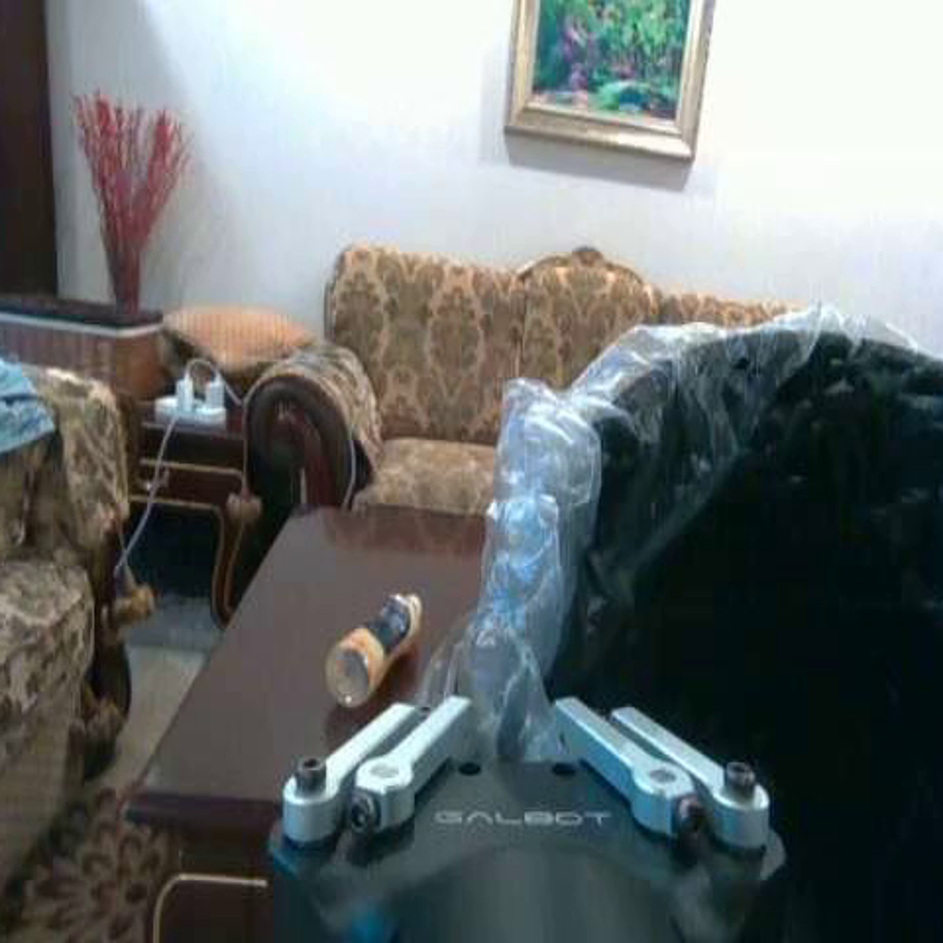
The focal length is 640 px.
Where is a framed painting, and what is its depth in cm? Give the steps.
Pixel: (608, 73)
Edges: (513, 67), (703, 80)
Apparent size = sqrt((703 - 513)^2 + (80 - 67)^2) = 190 px
Physical size ≈ 78.2 cm
Depth = focal length * physical size / apparent size = 640 * 78.2 / 190 = 263.4 cm
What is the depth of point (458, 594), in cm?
116.3
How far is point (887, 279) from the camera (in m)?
2.799
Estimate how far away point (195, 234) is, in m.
2.620
